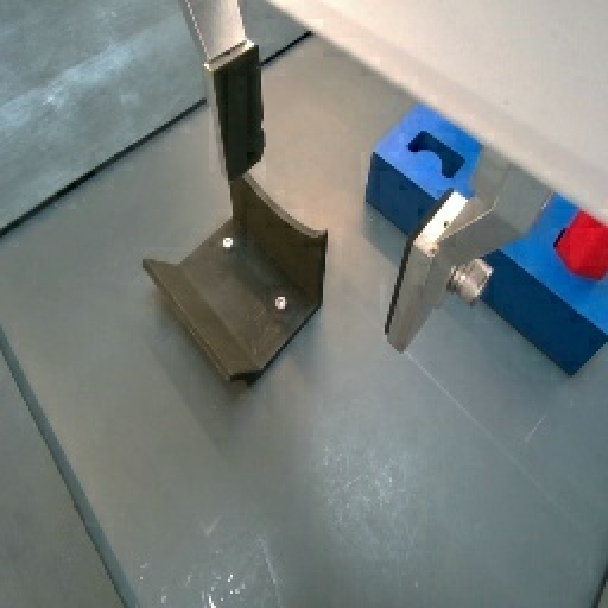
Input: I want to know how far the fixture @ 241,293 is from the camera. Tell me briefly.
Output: That's 342 millimetres.
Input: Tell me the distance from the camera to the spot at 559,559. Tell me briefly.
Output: It's about 255 millimetres away.
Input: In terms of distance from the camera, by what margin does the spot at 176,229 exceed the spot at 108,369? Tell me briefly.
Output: The spot at 176,229 is farther by 70 millimetres.
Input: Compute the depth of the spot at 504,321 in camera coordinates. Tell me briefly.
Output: Depth: 337 millimetres.
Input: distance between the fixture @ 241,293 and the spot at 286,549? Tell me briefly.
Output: approx 166 millimetres
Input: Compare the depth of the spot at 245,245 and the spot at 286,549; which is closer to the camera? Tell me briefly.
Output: The spot at 286,549 is closer.
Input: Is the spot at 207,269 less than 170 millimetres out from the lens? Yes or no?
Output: No
